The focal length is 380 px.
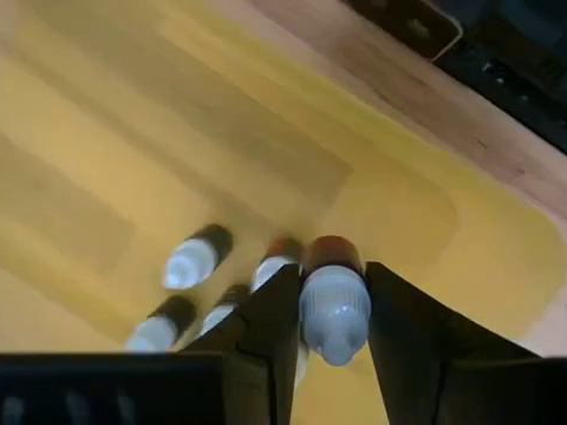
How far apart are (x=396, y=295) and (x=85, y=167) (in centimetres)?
17.3

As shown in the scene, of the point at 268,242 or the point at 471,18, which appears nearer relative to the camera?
the point at 471,18

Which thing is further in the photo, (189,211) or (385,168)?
(189,211)

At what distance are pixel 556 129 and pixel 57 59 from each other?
227 mm

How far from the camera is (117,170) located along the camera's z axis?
0.194 m

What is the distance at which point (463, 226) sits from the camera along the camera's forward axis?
0.556 feet

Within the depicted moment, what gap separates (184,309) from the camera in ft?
0.661

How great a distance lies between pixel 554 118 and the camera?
0.153m

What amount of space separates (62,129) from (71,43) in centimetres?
4.1

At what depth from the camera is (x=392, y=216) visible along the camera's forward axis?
17.4 cm

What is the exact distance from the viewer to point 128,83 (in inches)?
7.18

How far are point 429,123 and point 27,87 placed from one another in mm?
192

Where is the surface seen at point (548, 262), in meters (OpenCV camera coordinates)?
(0.120, 0.023, 0.166)

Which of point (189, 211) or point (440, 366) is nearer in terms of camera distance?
point (440, 366)

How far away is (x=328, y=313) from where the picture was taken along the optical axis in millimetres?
80

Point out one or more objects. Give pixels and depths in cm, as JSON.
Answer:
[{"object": "food coloring bottle", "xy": [332, 300], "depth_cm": 8.1}]

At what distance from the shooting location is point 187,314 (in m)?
0.200

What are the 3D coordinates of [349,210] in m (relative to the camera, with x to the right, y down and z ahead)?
(0.031, -0.001, 0.177)
